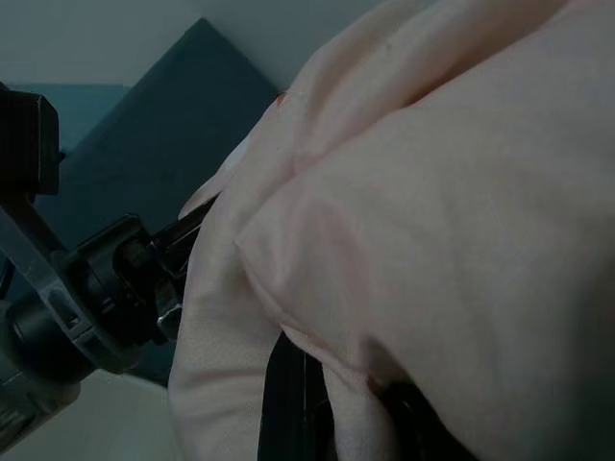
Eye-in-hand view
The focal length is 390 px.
Prompt: Say whether the point at x=261, y=57 sits closer to the lens than the point at x=481, y=402 does. True or false?
Response: False.

Prompt: I want to know how far the point at x=49, y=247 is from the point at x=294, y=240.
Response: Approx. 4.4 inches.

Prompt: please estimate depth for the point at x=294, y=240
Response: Approx. 2.9 inches.

Prompt: Tell me how far it is between the point at x=261, y=57 and the point at x=409, y=79.
Response: Approx. 36.8 inches.

Prompt: Give me the depth of the point at x=330, y=146.
Response: Approx. 3.3 inches.

